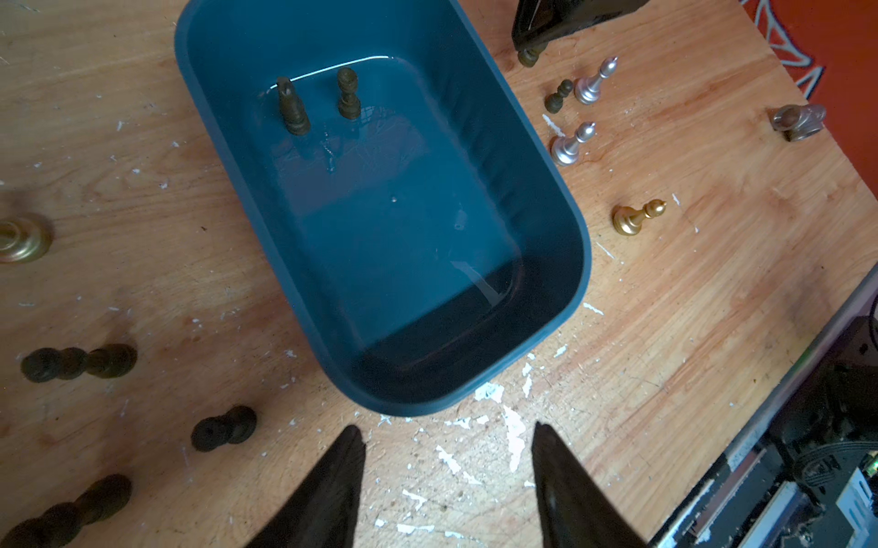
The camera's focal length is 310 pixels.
Per the wrist feed, pointing the jaws at the box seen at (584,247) needs a move up.
Along the tool axis, the box sits beyond the tool tip by 10.1 centimetres.
The lateral shift required before the jaws line up with the box is 8.2 centimetres right.
